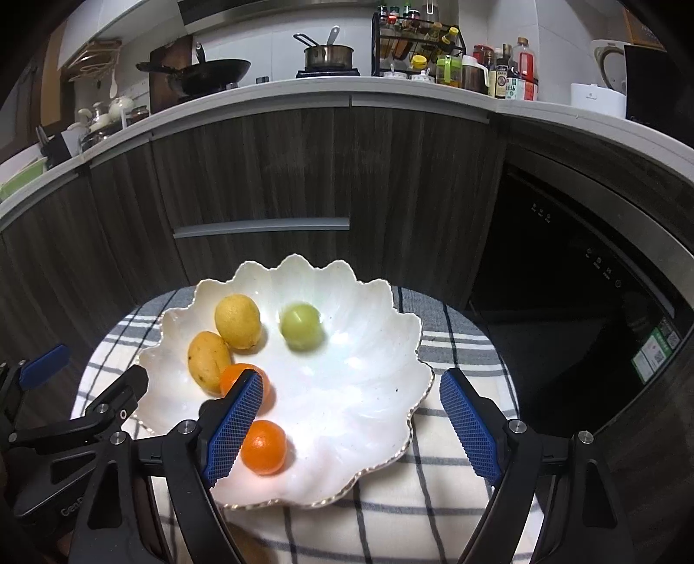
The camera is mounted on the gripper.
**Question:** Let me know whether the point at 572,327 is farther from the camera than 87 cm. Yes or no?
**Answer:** no

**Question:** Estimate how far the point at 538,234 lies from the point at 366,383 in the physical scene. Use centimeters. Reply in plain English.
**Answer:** Roughly 48 cm in a straight line.

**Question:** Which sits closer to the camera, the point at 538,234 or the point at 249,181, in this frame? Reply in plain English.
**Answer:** The point at 538,234 is nearer the lens.

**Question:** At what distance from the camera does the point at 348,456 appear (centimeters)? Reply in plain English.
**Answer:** 19 cm or so.

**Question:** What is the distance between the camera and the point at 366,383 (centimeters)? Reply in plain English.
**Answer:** Somewhere near 26 cm.

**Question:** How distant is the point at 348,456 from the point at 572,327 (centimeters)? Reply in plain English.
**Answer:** It comes to 44 cm.

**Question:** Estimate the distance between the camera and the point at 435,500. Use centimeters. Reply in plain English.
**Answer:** Roughly 17 cm from the viewpoint.

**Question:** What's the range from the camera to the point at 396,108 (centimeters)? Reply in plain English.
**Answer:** 52 cm.

